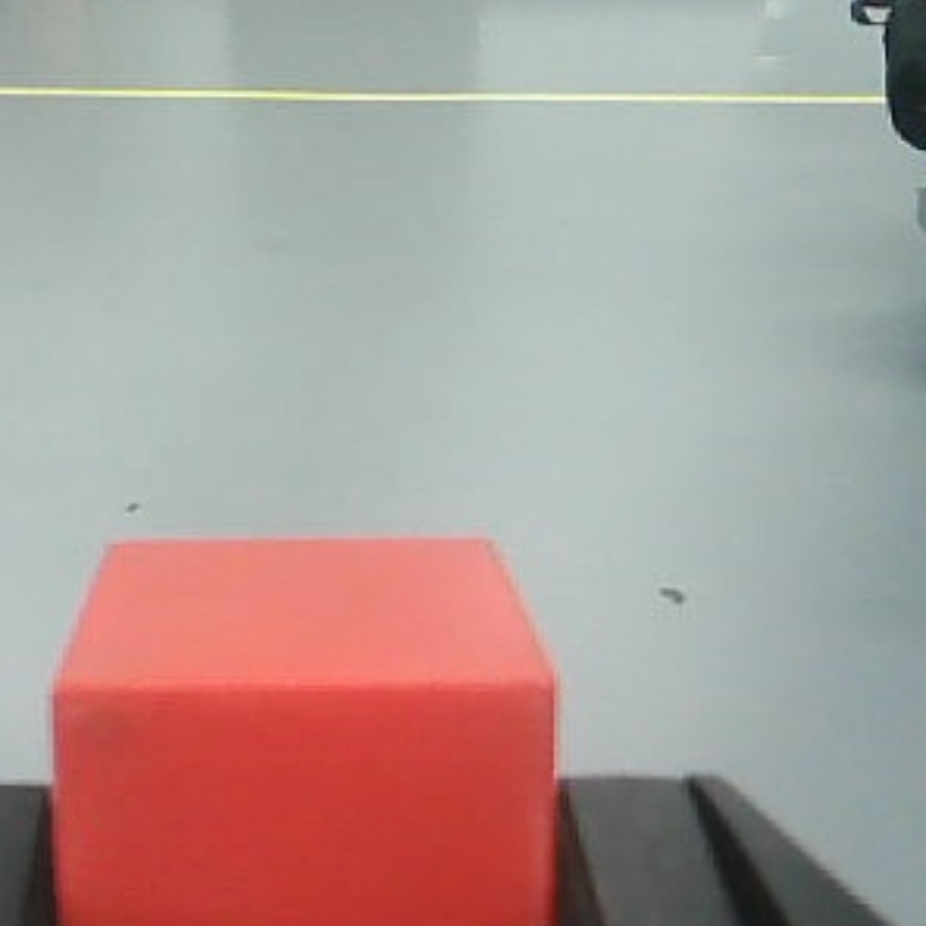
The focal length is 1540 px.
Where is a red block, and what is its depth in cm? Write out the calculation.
Location: (305, 802)
Edge pixels: (54, 832), (552, 832)
Span in pixels = 552 - 54 = 498 px
Physical span: about 3.4 cm
Distance = focal length * physical span / span in pixels = 1540 * 3.4 / 498 = 10.5 cm
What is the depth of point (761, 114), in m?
3.59
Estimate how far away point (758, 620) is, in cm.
183.3
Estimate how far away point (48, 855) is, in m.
0.11
